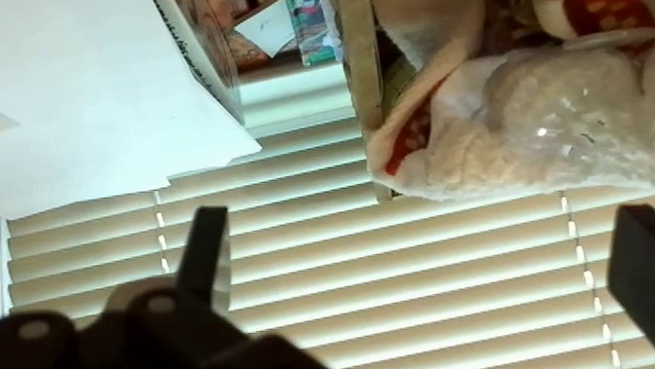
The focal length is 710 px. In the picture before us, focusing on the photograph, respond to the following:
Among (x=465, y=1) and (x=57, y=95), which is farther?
(x=57, y=95)

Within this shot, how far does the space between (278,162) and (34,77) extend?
23.4 centimetres

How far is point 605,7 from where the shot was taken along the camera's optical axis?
10.25 inches

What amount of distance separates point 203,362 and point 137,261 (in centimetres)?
48.3

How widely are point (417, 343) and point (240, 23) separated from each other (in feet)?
0.84

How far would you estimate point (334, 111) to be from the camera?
56.0 centimetres

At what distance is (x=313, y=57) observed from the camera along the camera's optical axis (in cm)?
51.0

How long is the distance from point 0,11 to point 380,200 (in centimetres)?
29.6

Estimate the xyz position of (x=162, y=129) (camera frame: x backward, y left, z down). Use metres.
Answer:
(-0.461, 0.108, -0.036)

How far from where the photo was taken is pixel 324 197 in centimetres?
55.0

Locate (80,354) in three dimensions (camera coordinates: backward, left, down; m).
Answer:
(-0.110, 0.038, 0.026)

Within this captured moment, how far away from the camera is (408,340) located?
525mm

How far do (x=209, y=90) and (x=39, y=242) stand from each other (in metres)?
0.22

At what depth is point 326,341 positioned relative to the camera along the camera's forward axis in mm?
530

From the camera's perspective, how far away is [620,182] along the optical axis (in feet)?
0.93

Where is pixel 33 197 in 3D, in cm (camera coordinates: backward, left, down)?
(-52.8, 22.2, 1.0)

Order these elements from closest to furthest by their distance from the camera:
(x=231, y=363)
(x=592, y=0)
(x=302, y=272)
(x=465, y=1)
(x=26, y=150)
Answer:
(x=231, y=363) < (x=592, y=0) < (x=465, y=1) < (x=26, y=150) < (x=302, y=272)

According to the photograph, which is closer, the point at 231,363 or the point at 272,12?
the point at 231,363

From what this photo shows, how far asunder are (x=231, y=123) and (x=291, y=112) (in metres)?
0.09

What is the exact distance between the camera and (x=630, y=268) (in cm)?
15.7

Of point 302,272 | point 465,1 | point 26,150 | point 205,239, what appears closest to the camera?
point 205,239

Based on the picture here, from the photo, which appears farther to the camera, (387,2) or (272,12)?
(272,12)

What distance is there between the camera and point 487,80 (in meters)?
0.32
